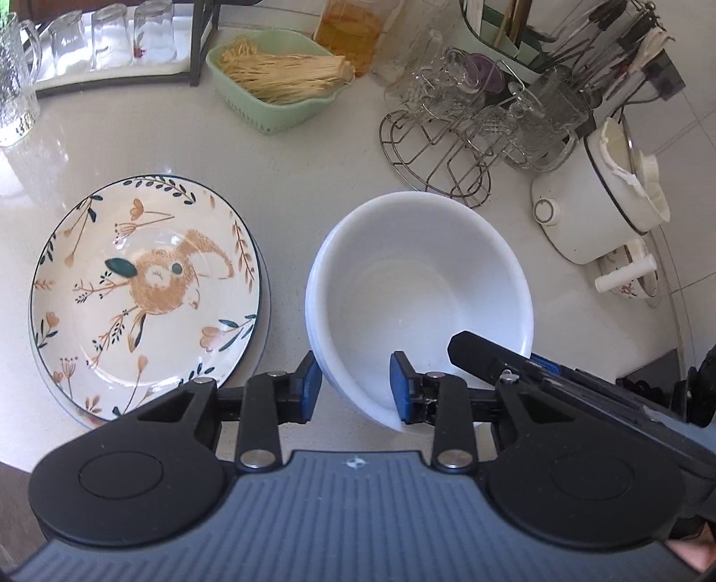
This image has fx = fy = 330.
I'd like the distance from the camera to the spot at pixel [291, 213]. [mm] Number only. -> 305
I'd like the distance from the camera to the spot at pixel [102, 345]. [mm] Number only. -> 183
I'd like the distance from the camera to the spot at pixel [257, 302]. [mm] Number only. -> 209
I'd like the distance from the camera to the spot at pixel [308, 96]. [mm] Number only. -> 285
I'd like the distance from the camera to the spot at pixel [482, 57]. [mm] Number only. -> 310
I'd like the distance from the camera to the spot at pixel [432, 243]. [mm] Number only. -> 185
